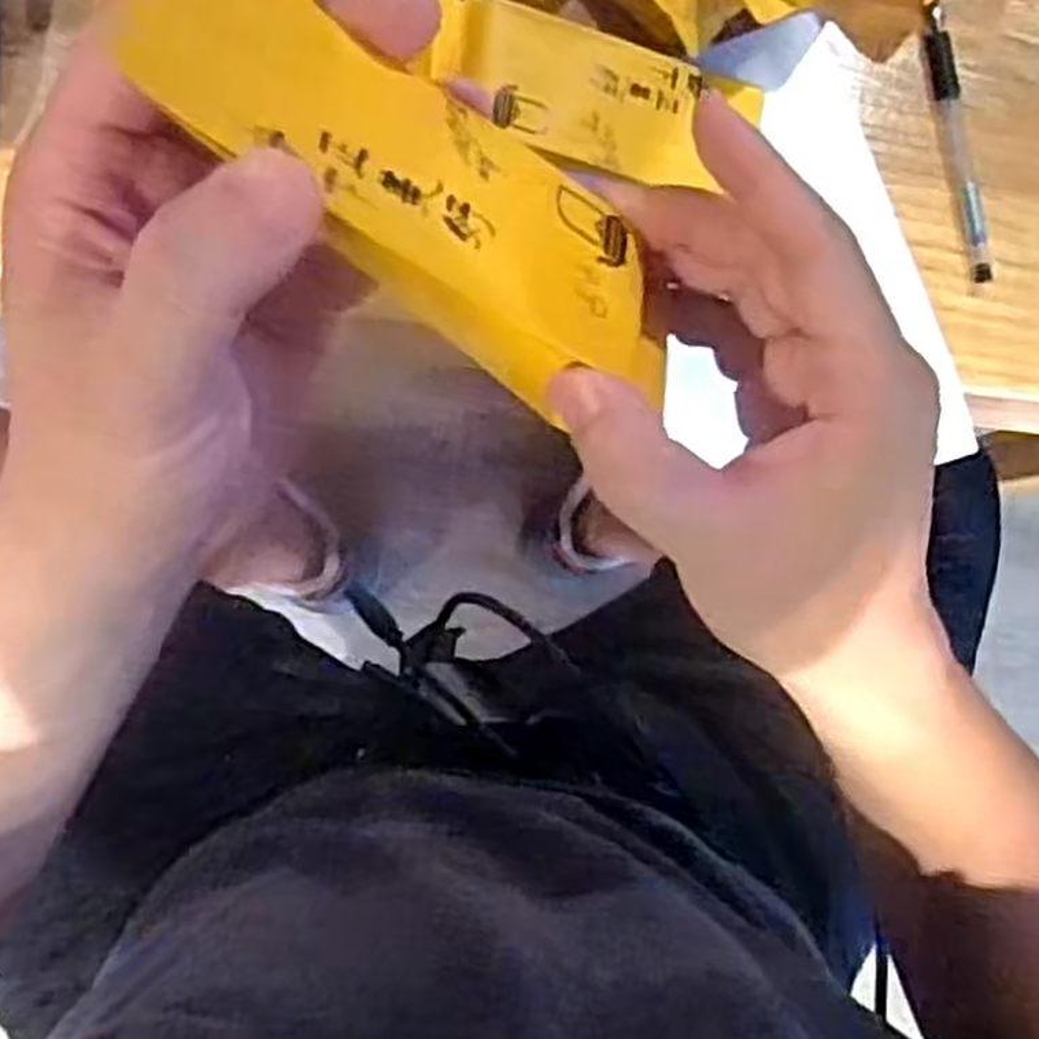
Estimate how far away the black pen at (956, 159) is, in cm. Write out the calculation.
Edge pixels: (928, 3), (980, 284)
True span parallel to the image plane: about 13.0 cm
Apparent span = sqrt((980 - 928)^2 + (284 - 3)^2) = 286 px
Focal length: about 1080 px
Depth = focal length * true span / apparent span = 1080 * 13.0 / 286 = 49.1 cm
